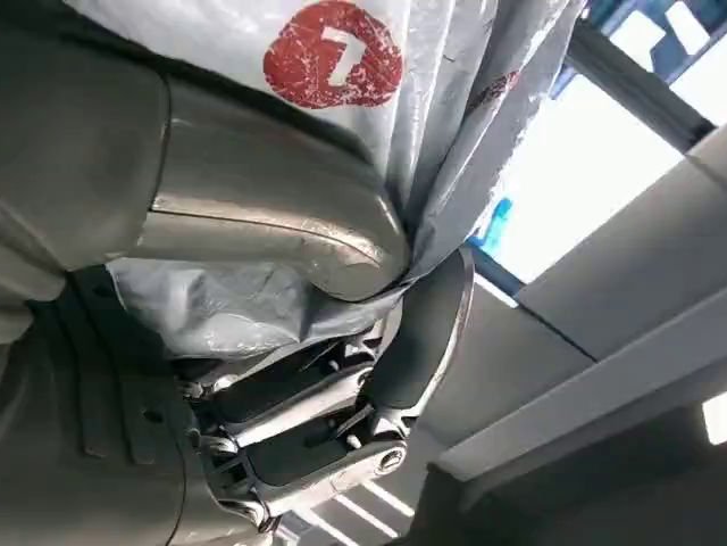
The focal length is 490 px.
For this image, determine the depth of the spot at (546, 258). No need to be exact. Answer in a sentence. The range from the camera to the spot at (546, 258) is 11 ft.
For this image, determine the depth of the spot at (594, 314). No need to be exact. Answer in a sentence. The range from the camera to the spot at (594, 314) is 11 ft.
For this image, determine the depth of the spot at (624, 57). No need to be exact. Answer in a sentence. The range from the camera to the spot at (624, 57) is 8 ft.
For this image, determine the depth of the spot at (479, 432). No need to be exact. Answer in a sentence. The range from the camera to the spot at (479, 432) is 14 ft.
